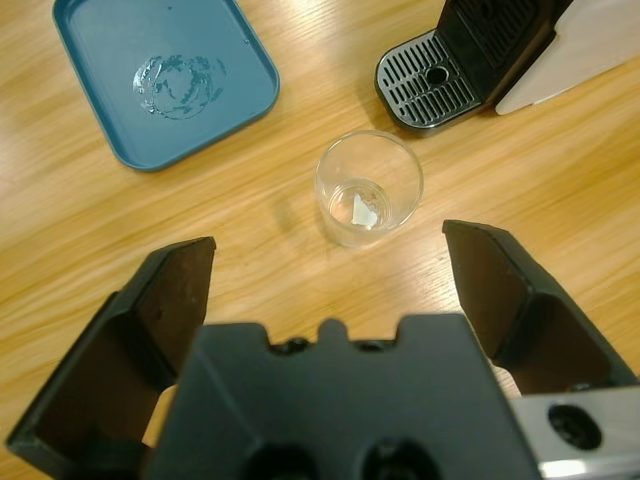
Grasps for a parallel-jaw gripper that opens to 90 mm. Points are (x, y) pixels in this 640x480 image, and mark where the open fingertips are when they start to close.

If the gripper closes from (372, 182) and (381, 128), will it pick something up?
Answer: Yes

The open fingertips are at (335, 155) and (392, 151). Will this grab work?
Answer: No

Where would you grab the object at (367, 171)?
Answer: [[310, 168], [422, 212]]

